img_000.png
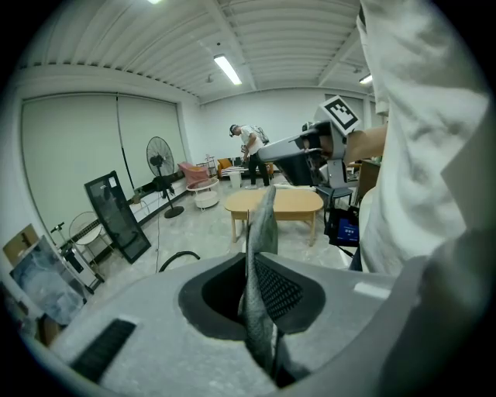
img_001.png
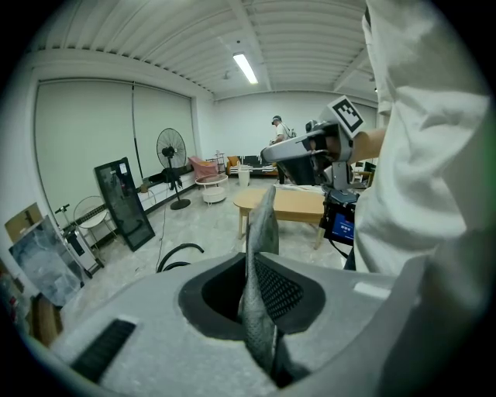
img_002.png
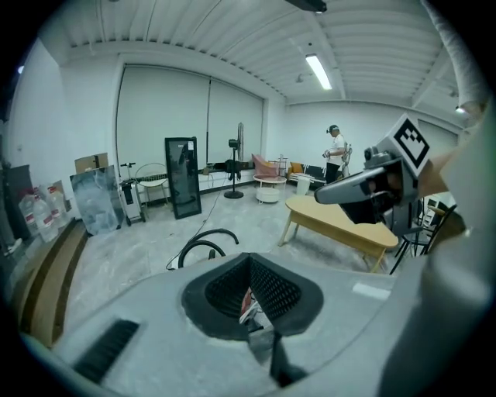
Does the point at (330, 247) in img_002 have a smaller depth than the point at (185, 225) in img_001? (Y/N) Y
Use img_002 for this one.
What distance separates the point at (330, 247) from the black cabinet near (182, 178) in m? 1.95
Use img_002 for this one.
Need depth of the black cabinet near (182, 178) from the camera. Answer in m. 1.39
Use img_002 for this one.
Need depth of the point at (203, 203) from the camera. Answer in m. 2.03
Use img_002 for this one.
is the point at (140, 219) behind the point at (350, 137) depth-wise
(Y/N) N
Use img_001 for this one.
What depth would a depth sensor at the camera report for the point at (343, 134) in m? 0.13
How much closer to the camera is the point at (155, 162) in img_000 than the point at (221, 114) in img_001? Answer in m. 1.84
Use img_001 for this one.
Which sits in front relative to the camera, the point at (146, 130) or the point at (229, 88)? point at (146, 130)
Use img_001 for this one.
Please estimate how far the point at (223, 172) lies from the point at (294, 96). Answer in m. 3.40
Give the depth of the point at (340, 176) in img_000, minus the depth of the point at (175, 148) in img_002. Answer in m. -1.06
